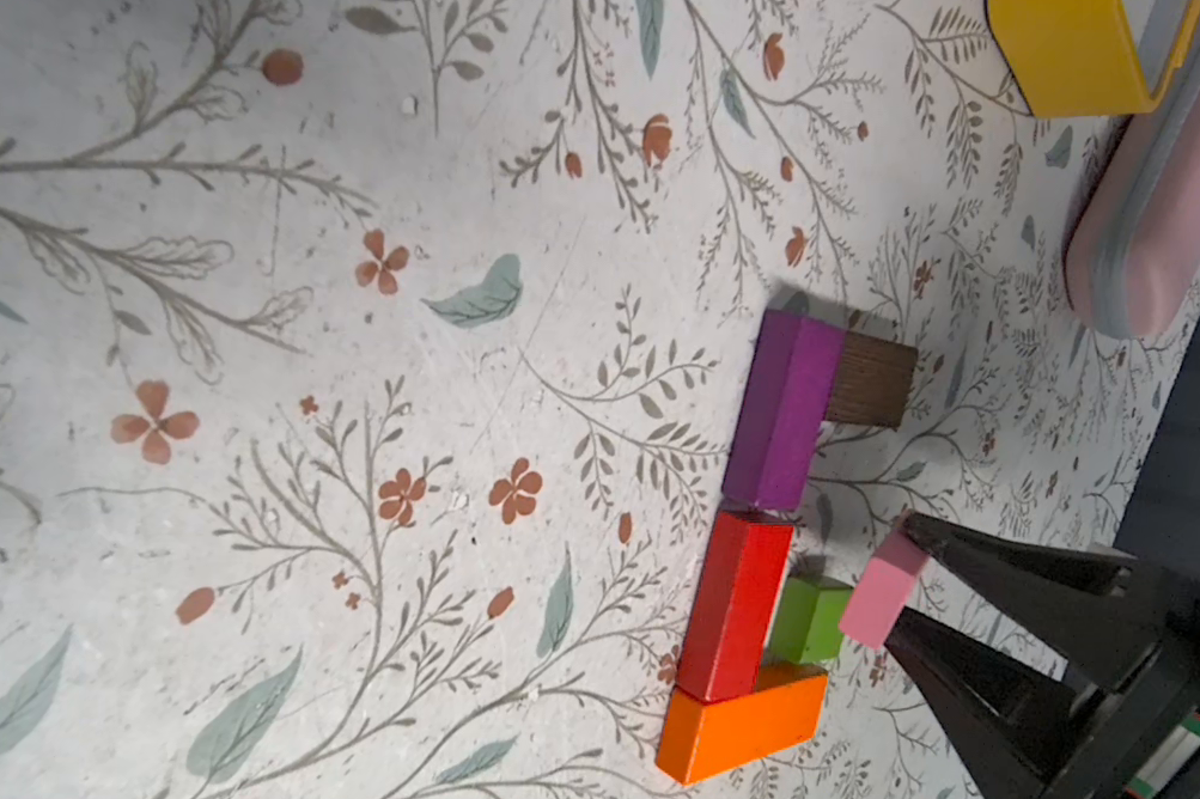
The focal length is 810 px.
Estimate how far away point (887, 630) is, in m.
0.271
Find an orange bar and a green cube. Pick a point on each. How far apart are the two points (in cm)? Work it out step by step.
Orange bar: at (738, 736), depth ≈ 28.7 cm
Green cube: at (808, 620), depth ≈ 30.4 cm
Difference across the image ≈ 4.8 cm
Depth difference = 30.4 - 28.7 = 1.7 cm
Distance = √(difference across the image² + depth difference²) = √(4.8² + 1.7²) = 5.1 cm
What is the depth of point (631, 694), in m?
0.263
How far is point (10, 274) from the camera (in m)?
0.127
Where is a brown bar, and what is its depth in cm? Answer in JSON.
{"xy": [872, 385], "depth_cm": 28.5}
